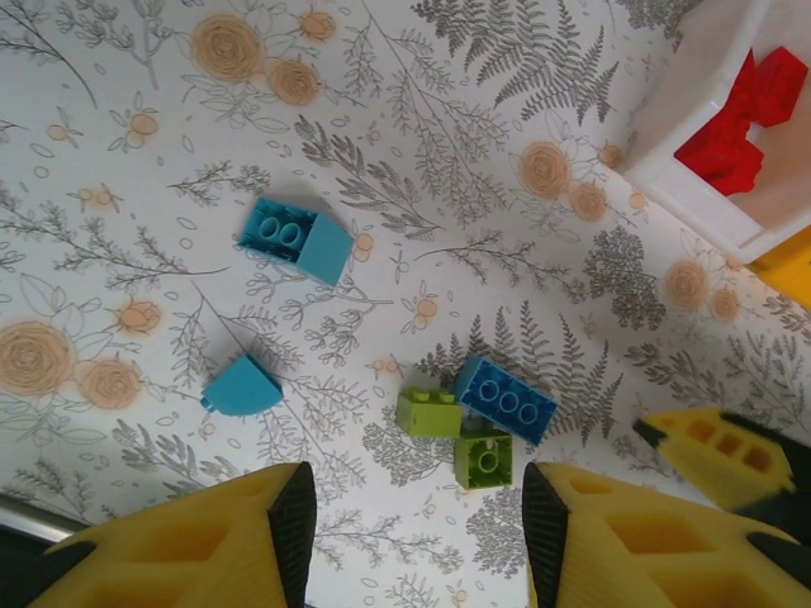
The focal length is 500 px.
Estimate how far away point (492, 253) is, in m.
0.33
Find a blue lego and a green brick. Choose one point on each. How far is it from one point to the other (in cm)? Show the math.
Blue lego: pixel (485, 389), depth ≈ 31.4 cm
Green brick: pixel (426, 412), depth ≈ 28.6 cm
Offset in the image plane ≈ 4.0 cm
Depth offset = 31.4 - 28.6 = 2.8 cm
Total distance = sqrt(offset in the image plane^2 + depth offset^2) = sqrt(4.0^2 + 2.8^2) = 4.9 cm
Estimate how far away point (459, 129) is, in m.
0.33
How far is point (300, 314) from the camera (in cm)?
29.7
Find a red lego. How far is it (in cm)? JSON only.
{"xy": [781, 72], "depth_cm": 36.9}
